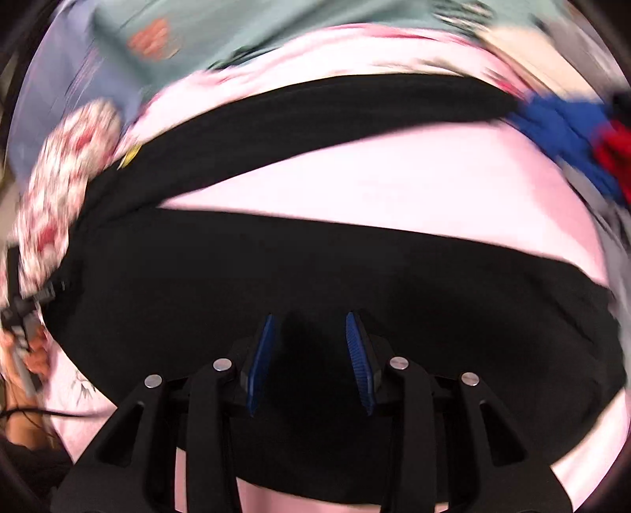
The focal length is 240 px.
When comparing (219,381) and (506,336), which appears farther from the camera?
(506,336)

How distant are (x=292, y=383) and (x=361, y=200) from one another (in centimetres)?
12.4

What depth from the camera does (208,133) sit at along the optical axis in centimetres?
27.4

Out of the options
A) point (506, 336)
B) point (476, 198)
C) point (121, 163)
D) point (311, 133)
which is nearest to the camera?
point (506, 336)

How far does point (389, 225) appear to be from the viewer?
0.148 metres

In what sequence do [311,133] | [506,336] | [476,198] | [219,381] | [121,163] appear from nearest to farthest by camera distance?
[219,381] < [506,336] < [476,198] < [311,133] < [121,163]

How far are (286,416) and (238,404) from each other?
58mm

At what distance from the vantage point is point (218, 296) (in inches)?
5.71

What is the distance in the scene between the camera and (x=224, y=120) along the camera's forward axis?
0.277m

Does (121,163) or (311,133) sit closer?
(311,133)

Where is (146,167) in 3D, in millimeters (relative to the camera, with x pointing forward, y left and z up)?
(281, 245, 133)

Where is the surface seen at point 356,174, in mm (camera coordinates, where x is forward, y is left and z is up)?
(178, -34, 64)

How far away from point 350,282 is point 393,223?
5.0 cm

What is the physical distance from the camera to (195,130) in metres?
0.294

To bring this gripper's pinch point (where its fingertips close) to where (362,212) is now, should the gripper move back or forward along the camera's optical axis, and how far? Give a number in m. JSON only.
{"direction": "forward", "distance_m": 0.030}

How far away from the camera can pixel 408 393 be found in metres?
0.060

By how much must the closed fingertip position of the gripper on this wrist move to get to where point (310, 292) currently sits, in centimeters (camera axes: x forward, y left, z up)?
(0.3, 0.2, 1.7)

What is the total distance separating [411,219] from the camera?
0.478 feet

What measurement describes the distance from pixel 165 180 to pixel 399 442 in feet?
1.046

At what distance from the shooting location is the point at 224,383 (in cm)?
6.9

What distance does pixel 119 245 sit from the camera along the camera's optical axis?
0.747 feet

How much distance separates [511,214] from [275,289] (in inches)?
6.60

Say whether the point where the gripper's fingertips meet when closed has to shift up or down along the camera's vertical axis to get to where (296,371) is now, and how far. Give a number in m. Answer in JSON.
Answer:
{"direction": "down", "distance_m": 0.021}

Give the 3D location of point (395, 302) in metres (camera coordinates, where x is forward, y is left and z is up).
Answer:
(0.118, -0.042, -0.023)

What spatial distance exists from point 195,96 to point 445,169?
523mm

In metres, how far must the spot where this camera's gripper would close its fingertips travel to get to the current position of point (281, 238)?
0.060

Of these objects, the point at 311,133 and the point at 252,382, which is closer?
the point at 252,382
